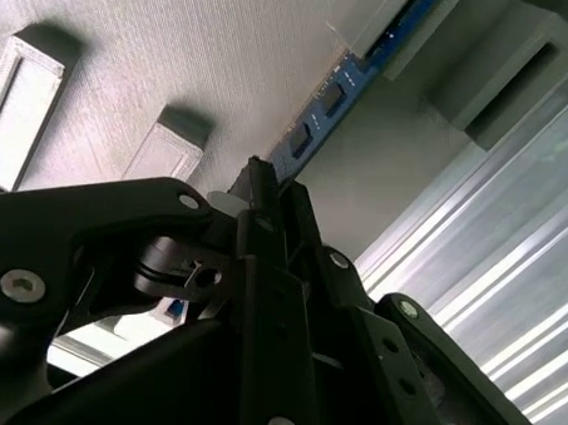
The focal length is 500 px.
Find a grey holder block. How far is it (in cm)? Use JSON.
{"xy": [531, 49], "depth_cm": 12.5}
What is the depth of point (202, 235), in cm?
11.6
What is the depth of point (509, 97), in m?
0.134
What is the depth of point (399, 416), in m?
0.077
